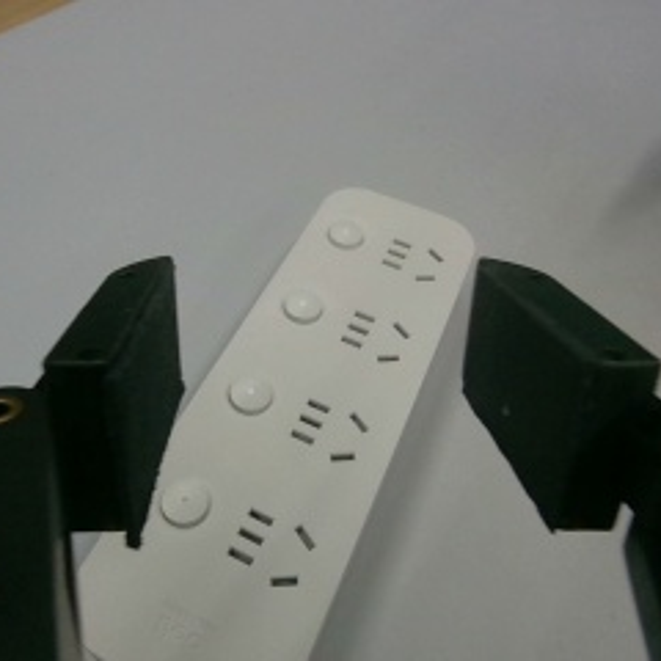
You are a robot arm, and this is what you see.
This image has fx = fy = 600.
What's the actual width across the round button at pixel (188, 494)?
1.4 centimetres

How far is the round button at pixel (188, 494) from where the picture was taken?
17.9 centimetres

